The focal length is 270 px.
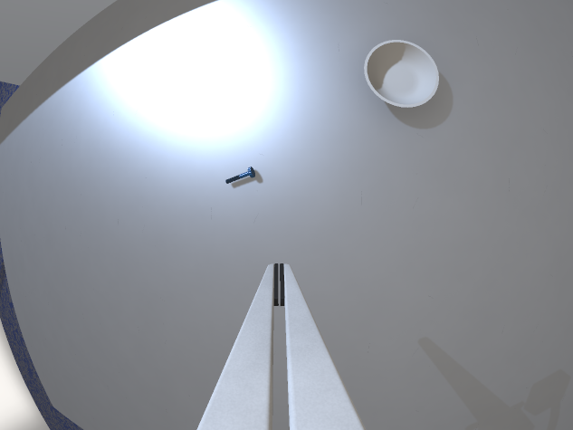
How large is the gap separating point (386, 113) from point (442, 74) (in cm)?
8.3

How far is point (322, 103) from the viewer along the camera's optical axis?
27.4 cm

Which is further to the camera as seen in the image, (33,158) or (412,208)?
(33,158)

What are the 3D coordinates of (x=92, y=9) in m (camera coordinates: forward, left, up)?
(0.428, 0.486, 0.515)

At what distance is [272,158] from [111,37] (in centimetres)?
39.8

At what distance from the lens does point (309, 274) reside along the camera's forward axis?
291mm

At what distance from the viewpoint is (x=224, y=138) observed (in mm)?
305

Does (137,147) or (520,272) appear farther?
(137,147)

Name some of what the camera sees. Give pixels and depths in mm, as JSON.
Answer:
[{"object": "bolt", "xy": [242, 176], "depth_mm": 293}, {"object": "bowl", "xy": [401, 73], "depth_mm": 246}]

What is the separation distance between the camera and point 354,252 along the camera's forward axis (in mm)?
277

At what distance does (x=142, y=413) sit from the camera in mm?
397

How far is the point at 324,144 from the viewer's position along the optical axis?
27.7 centimetres

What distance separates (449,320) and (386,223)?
0.14 metres

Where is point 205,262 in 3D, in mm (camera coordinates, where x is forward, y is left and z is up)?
(322, 98, -57)

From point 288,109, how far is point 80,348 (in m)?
0.63

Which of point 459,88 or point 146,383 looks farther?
point 146,383

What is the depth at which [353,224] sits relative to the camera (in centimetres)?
27.6

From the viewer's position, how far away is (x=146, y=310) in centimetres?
35.8
